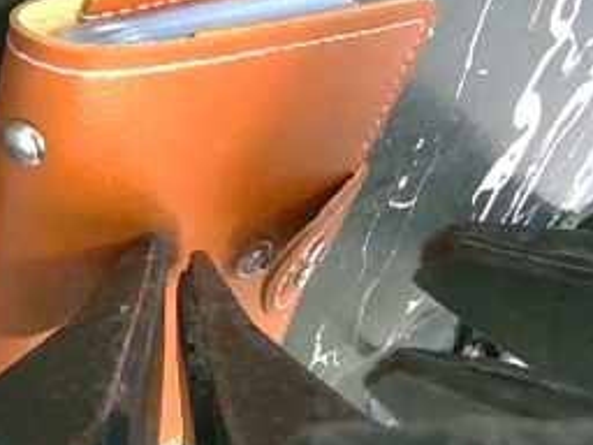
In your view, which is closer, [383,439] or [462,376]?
[383,439]

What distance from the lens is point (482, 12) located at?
0.223 m

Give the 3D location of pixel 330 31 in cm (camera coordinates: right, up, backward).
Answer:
(0.5, 2.9, -13.9)

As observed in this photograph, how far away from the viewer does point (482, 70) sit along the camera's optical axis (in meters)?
0.247

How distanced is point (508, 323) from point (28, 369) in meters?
0.094

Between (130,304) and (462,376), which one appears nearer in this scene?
(130,304)

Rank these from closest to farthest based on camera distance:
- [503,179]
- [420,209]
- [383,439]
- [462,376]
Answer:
[383,439]
[462,376]
[420,209]
[503,179]

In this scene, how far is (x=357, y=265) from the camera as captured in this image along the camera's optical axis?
272 millimetres

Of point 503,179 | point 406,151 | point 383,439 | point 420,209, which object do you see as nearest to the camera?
point 383,439

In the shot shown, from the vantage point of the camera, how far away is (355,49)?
0.147 m

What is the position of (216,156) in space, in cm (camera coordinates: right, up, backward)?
(-1.2, 1.0, -14.0)

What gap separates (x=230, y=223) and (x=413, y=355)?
37 millimetres

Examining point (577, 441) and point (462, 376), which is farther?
point (462, 376)

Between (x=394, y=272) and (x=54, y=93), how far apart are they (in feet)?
0.672

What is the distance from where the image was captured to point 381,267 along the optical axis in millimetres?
290

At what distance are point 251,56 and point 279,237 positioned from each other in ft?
0.167

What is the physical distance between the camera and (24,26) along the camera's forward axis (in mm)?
111

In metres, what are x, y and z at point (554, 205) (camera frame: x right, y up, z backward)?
(0.109, 0.008, -0.405)

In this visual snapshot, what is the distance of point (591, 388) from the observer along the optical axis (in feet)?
0.539

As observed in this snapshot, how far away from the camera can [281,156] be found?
0.153 metres

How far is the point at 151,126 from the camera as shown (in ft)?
0.408
